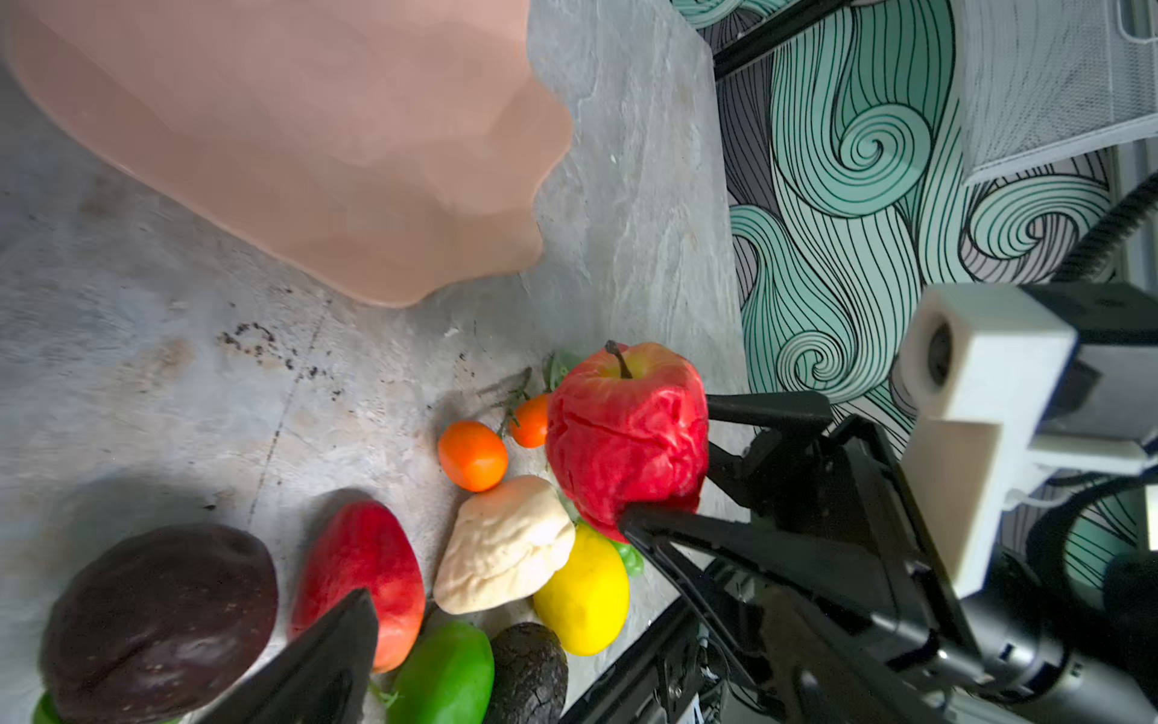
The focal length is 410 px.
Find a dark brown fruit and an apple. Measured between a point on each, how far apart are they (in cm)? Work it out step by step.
Dark brown fruit: at (163, 616), depth ≈ 12.7 cm
Apple: at (629, 403), depth ≈ 14.1 cm
Offset across the image ≈ 16.1 cm
Depth offset = 14.1 − 12.7 = 1.4 cm
Straight-line distance = √(offset across the image² + depth offset²) = √(16.1² + 1.4²) = 16.2 cm
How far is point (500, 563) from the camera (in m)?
0.228
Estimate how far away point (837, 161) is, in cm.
61.9
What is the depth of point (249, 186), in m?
0.175
